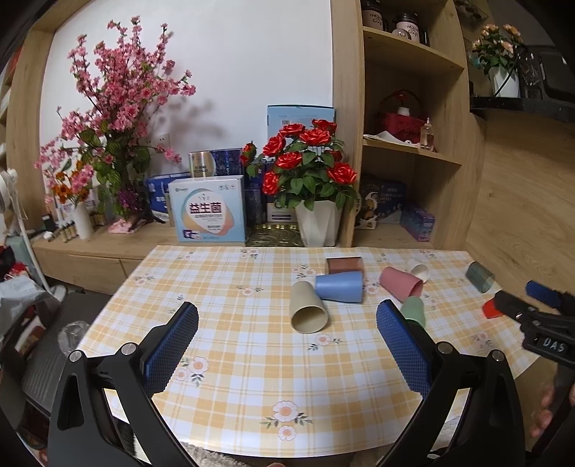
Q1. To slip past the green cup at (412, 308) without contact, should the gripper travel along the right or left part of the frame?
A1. Left.

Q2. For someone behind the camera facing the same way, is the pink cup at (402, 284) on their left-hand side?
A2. No.

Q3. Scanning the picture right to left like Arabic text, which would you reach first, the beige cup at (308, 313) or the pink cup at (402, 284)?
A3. The pink cup.

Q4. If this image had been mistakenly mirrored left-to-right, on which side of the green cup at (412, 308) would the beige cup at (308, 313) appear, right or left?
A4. Right.

